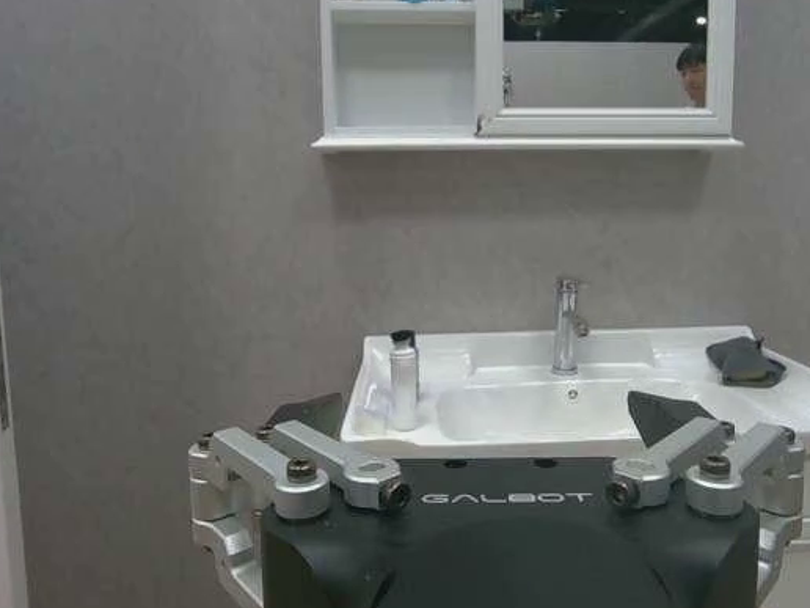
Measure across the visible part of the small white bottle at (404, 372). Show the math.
Real size ≈ 13.5 cm
Edges: (404, 330), (404, 431)
Size in pixels = 431 − 330 = 101 px
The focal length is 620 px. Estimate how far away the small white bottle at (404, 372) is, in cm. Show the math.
Depth = focal length × real size / size in pixels = 620 × 13.5 / 101 = 82.9 cm
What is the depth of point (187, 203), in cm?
102.5
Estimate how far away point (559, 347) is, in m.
1.058
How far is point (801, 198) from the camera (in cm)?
110.9
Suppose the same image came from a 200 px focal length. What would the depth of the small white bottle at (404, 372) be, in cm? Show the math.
Depth = focal length × real size / size in pixels = 200 × 13.5 / 101 = 26.7 cm
